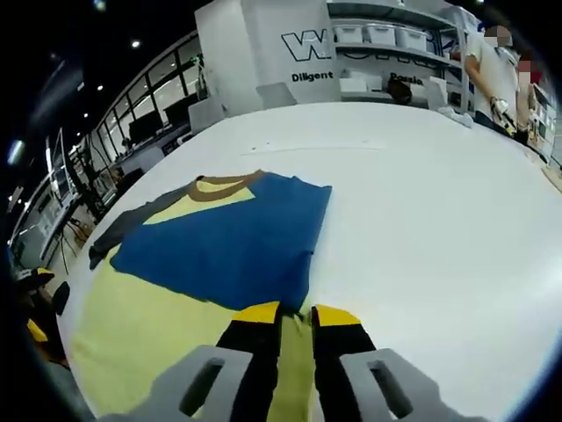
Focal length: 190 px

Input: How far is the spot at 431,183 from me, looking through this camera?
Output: approximately 0.198 m
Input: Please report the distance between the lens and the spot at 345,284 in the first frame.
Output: approximately 0.130 m
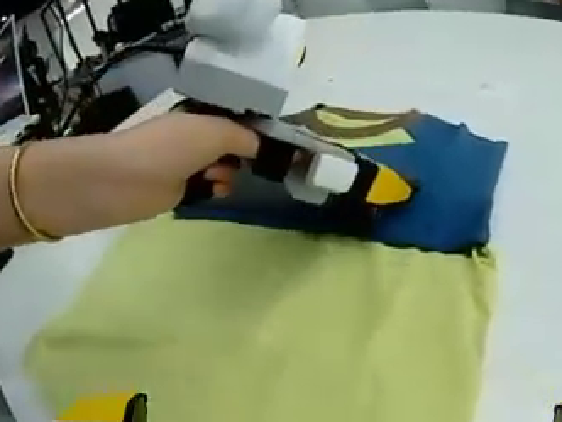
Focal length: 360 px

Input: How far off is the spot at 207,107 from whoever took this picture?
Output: approximately 0.193 m
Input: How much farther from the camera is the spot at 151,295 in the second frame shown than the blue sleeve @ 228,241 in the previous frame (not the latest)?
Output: 0.102 m
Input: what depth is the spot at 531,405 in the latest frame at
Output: approximately 0.128 m
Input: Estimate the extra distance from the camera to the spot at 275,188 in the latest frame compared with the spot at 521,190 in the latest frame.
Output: approximately 0.087 m
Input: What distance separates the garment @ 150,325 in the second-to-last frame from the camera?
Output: approximately 0.116 m
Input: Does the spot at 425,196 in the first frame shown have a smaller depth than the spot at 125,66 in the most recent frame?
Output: yes
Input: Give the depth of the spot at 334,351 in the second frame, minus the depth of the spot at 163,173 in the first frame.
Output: -0.236 m
